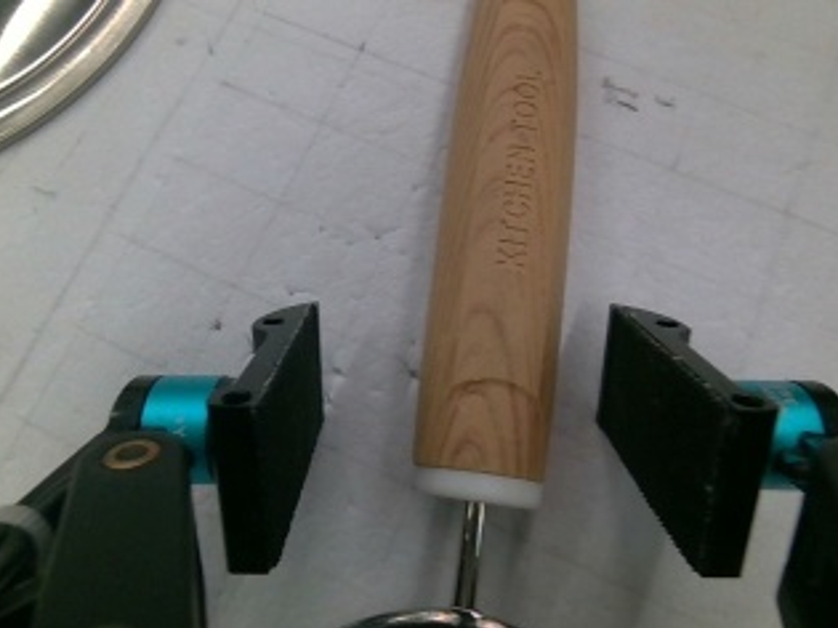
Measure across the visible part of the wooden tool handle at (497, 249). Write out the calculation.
Physical span ≈ 2.2 cm
Opposite edges: (438, 243), (565, 256)
Span in the image = √((565 − 438)² + (256 − 243)²) = 128 px
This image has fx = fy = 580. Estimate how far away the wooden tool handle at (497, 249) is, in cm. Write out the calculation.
Depth = focal length × physical span / span in the image = 580 × 2.2 / 128 = 10.0 cm
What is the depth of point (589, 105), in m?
0.122
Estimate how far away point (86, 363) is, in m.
0.111
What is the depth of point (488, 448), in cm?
8.6
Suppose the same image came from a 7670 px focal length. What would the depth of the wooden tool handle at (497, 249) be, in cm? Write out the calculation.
Depth = focal length × physical span / span in the image = 7670 × 2.2 / 128 = 131.8 cm
